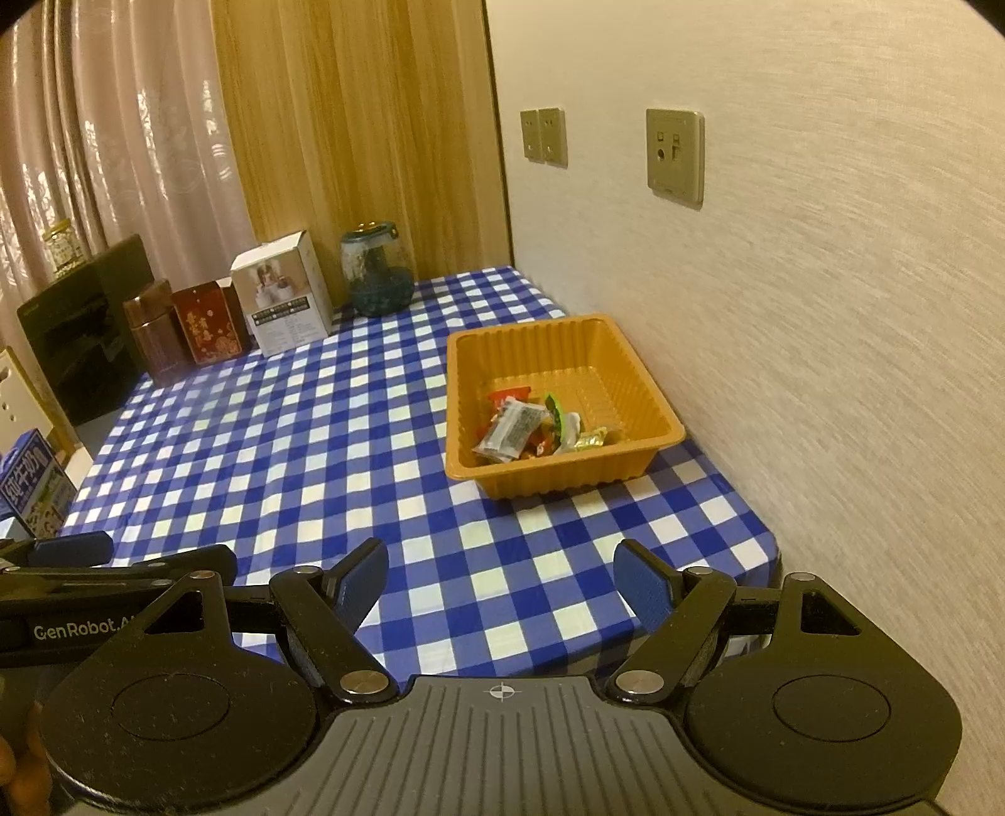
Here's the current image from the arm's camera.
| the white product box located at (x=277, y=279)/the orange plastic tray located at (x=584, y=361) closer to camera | orange plastic tray |
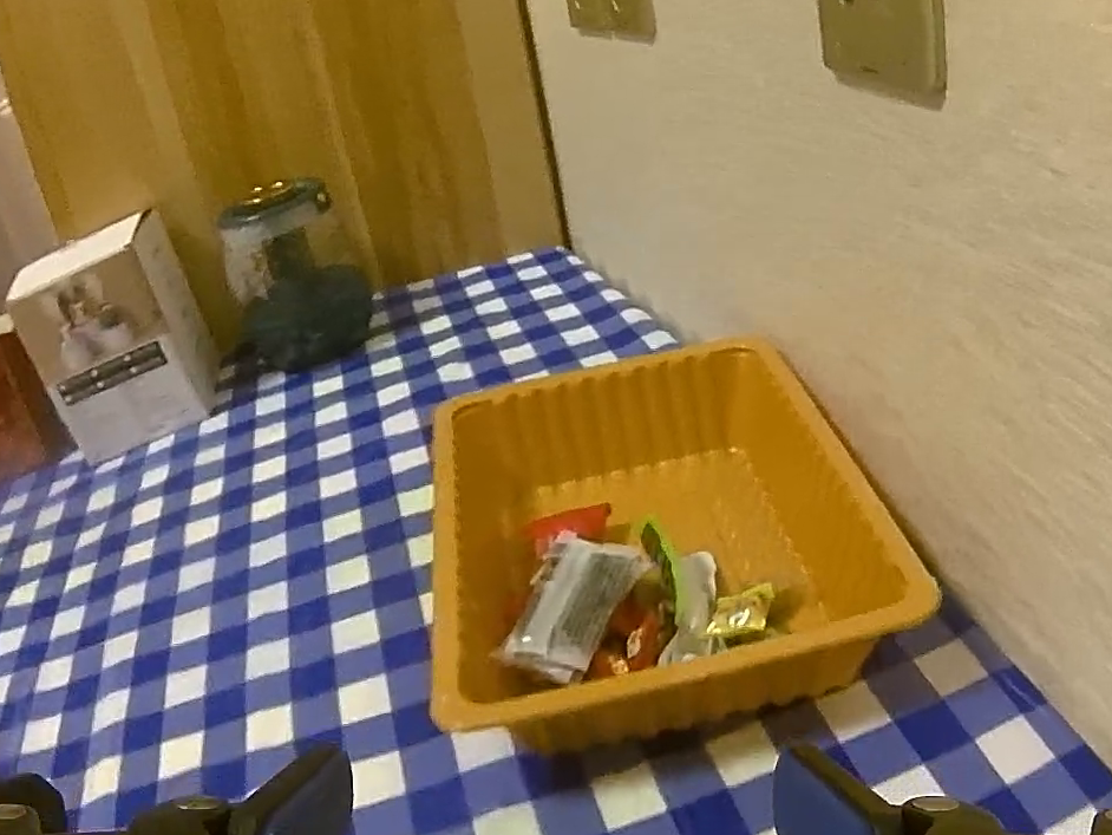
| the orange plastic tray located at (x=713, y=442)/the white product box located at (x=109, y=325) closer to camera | orange plastic tray |
